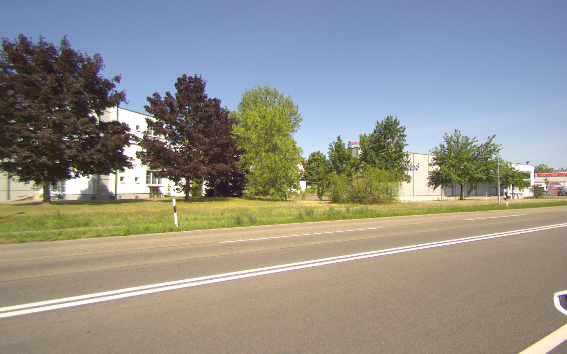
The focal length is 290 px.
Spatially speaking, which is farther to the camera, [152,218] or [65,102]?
[65,102]

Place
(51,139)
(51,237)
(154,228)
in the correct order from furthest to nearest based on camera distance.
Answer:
(51,139) → (154,228) → (51,237)

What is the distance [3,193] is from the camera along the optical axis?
1119 inches

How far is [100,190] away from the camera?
29080mm

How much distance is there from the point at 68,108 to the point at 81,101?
4.08 feet

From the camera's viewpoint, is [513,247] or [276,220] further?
[276,220]

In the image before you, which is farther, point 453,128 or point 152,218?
point 453,128

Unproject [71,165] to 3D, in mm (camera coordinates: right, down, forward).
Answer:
(-15916, -1006, 21636)

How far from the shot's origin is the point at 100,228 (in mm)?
9724

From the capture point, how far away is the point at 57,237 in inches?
335

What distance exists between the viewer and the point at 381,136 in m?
31.2

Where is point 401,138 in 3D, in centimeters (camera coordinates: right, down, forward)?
(1192, -399, 2990)

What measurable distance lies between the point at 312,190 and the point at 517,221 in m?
57.6

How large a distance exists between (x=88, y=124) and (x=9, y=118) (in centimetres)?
414

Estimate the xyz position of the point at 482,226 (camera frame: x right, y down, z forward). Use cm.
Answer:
(677, 157, 1001)

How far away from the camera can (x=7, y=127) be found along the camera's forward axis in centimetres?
1541

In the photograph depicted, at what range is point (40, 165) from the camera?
17759mm

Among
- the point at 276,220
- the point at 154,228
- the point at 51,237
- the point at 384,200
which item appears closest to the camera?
the point at 51,237

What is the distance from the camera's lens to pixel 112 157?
20862mm

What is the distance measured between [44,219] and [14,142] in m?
13.7

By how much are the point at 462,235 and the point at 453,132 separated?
111 feet

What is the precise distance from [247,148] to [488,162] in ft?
90.5

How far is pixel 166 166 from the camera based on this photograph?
20.8 meters
